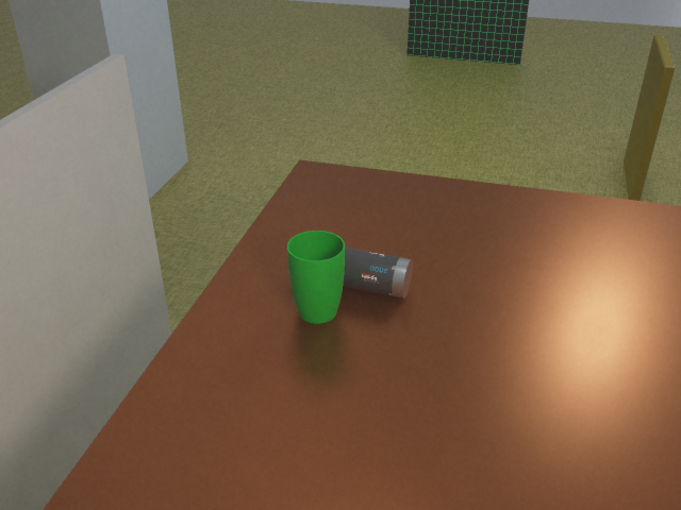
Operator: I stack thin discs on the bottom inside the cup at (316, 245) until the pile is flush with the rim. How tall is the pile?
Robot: 102 mm
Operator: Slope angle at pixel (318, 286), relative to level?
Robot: 87 deg
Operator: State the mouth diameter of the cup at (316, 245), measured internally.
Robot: 69 mm
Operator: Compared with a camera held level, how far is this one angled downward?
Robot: 34 deg
